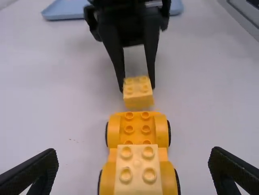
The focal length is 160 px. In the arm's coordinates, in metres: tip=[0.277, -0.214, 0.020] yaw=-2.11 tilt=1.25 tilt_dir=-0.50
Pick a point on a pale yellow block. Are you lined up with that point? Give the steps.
Pale yellow block: at (137, 175)
Spot straight below the gripper: (137, 170)
Error right in the image ≈ 0.001 m
Error up in the image ≈ -0.004 m
Image right, in the arm's axes = (cos(yaw), sin(yaw)) = (cos(-2.11), sin(-2.11)) = (-0.513, -0.858)
Image up, in the arm's axes = (-sin(yaw), cos(yaw)) = (0.858, -0.513)
Move = error right × image right + error up × image up = 0.001 × (-0.513, -0.858) + (-0.004) × (0.858, -0.513) = (-0.004, 0.001) m
Target = tip + move = (0.277, -0.214) + (-0.004, 0.001) = (0.273, -0.213) m
Distance to move = √((-0.004)² + 0.001²) = 0.004 m
Lined up (within 0.02 m)? 0.004 < 0.02, so yes
